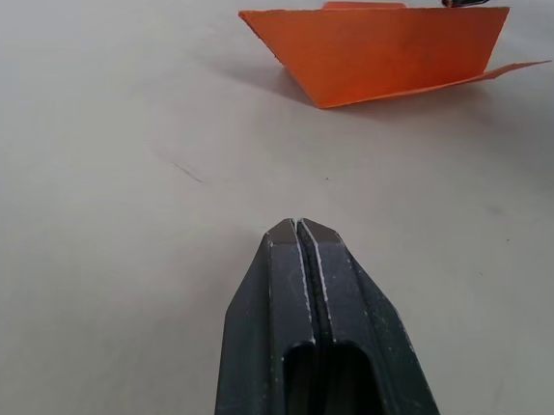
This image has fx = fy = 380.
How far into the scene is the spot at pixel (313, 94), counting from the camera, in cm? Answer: The camera is 16.0 cm from the spot at pixel (313, 94).
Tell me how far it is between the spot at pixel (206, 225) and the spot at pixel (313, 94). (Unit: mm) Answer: 78 mm
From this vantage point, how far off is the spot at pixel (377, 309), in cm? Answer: Roughly 6.5 cm.
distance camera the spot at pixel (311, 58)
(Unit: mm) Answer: Roughly 150 mm from the viewpoint.
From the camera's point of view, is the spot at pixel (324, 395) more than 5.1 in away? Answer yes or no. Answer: no
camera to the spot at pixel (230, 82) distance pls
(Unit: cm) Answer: That's 16.7 cm.
